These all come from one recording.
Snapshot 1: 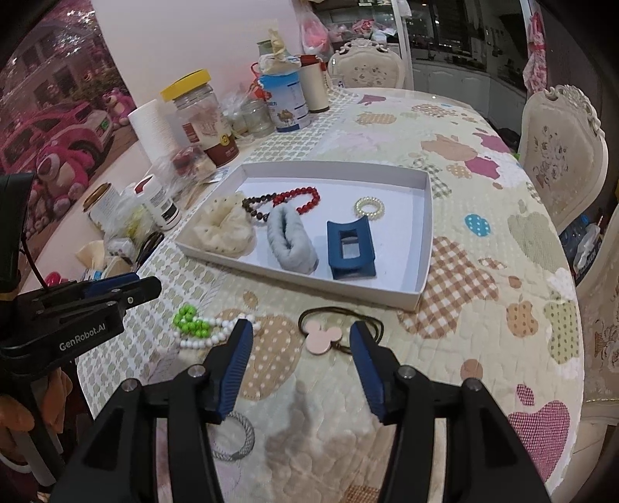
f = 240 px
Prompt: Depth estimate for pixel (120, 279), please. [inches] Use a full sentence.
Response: The depth of pixel (120, 279) is 6.6 inches.

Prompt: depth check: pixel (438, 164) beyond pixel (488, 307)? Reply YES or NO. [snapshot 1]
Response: YES

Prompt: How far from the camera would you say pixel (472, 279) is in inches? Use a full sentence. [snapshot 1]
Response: Pixel (472, 279) has a depth from the camera of 8.2 inches.

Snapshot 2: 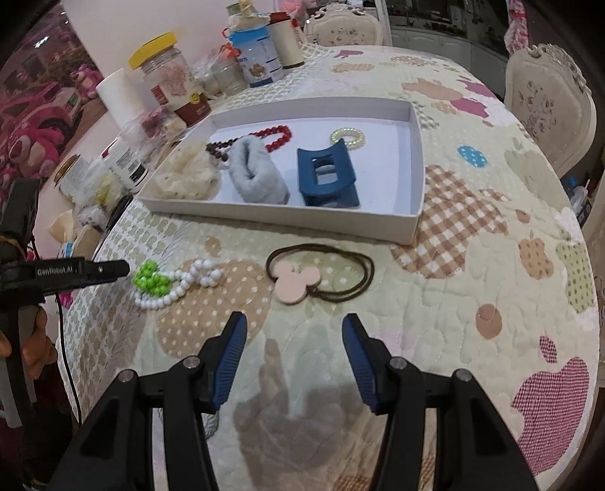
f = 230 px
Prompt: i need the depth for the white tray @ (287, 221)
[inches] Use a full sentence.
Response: Measured from the camera, the white tray @ (287, 221) is 7.5 inches away.

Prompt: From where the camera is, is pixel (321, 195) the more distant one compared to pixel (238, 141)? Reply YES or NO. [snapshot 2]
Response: NO

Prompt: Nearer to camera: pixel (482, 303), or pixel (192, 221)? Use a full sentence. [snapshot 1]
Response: Of the two, pixel (482, 303) and pixel (192, 221), the one nearest the camera is pixel (482, 303).

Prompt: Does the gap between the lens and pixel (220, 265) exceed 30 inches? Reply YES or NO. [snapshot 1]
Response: NO

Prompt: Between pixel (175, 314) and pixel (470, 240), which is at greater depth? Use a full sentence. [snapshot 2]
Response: Out of pixel (175, 314) and pixel (470, 240), the one further from the camera is pixel (175, 314).

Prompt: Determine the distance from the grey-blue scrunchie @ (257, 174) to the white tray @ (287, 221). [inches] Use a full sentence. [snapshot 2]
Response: The distance separating the grey-blue scrunchie @ (257, 174) and the white tray @ (287, 221) is roughly 1.9 inches.

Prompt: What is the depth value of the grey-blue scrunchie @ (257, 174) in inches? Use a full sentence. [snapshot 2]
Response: The distance between the lens and the grey-blue scrunchie @ (257, 174) is 7.3 inches.

